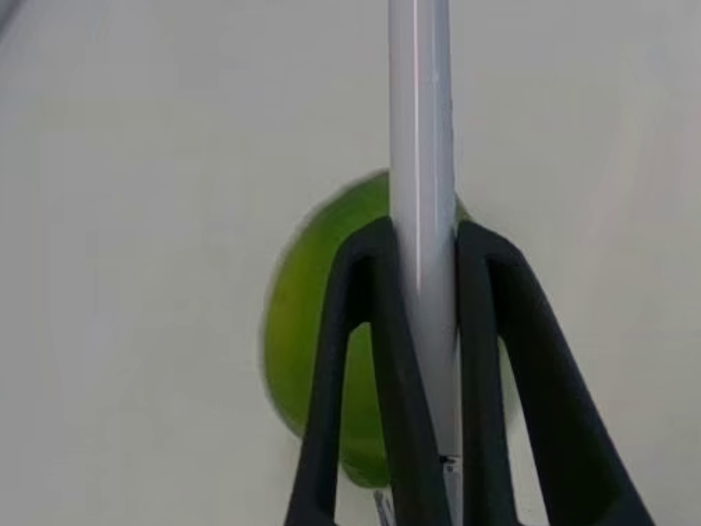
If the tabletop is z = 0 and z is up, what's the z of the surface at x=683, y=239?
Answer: Roughly 0 mm.
